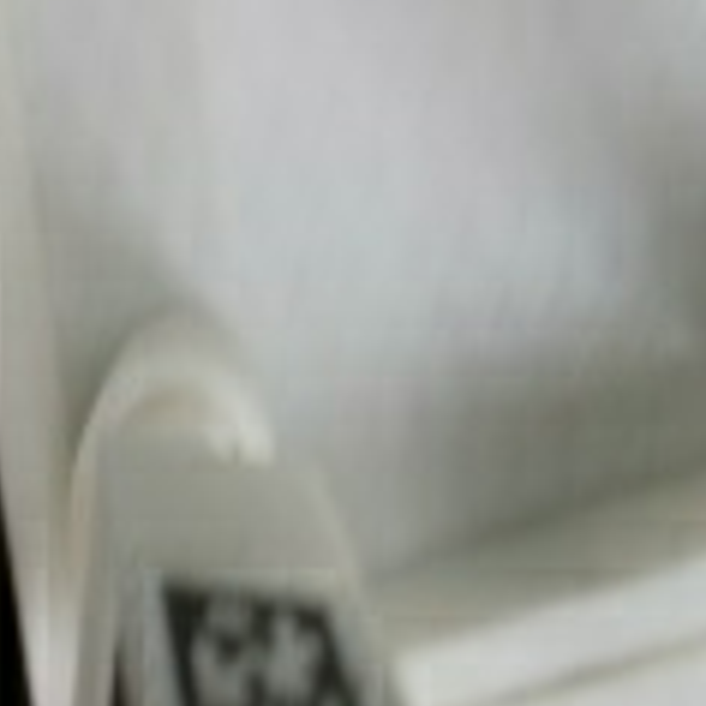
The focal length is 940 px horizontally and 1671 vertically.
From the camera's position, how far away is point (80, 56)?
159mm

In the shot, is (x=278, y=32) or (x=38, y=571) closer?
(x=38, y=571)

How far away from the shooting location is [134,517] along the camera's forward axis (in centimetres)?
10.9

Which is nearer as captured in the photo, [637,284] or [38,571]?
[38,571]

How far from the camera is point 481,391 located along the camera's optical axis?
175 mm

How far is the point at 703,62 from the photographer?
0.175 m

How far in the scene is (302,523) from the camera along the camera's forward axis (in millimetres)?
119

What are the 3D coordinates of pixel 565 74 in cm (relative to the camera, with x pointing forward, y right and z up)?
(17.2, 3.6, 2.7)

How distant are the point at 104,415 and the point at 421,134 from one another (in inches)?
2.45

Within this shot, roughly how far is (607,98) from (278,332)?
6.2 centimetres

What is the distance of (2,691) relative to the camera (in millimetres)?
170

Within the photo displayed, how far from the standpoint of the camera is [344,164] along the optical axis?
16.7 cm

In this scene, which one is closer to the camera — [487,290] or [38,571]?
[38,571]

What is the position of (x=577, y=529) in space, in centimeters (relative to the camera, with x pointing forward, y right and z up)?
(17.4, 4.0, -1.8)

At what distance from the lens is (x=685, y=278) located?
0.178 metres

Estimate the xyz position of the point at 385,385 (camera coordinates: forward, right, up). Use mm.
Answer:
(172, 6, -3)

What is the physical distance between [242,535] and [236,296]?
57mm

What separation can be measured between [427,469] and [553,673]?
0.105 feet

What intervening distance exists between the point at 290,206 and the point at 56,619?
0.187 ft

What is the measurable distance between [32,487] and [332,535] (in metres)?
0.053

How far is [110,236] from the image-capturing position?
0.162 meters
